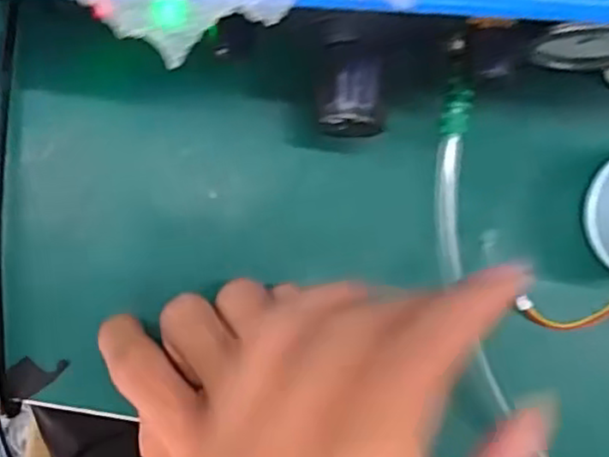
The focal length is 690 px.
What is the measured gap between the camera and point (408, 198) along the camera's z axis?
11.37 inches

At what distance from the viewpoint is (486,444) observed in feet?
0.591

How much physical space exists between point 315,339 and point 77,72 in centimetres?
15.0

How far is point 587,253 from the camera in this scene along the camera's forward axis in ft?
0.988

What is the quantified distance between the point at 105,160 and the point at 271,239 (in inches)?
2.89

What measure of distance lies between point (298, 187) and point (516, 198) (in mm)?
85

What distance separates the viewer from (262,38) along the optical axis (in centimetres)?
27.8

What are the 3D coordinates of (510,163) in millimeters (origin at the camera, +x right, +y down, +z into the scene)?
(76, -25, 296)

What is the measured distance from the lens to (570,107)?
0.304m

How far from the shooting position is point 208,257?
269 millimetres

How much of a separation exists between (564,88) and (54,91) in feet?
0.661

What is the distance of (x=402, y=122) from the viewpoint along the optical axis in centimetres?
28.7

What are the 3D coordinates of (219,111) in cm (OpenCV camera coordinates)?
(-3.6, -4.6, 27.4)

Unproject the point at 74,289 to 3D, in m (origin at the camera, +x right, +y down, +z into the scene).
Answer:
(-0.093, 0.025, 0.263)

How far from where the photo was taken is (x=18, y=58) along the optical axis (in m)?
0.259

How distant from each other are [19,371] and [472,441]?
166 millimetres

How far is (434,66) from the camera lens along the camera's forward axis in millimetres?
285
